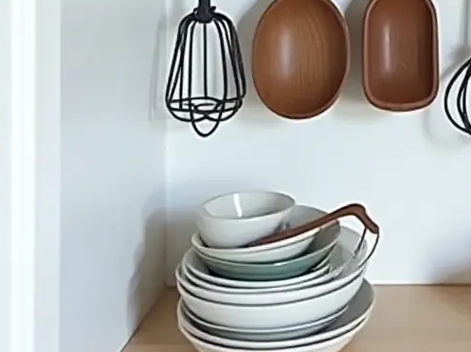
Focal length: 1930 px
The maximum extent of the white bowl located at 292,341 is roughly 17.7cm.
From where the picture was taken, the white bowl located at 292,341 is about 181.8cm away.
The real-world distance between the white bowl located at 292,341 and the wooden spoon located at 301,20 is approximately 36.0cm.
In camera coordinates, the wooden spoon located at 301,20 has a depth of 202.8cm.
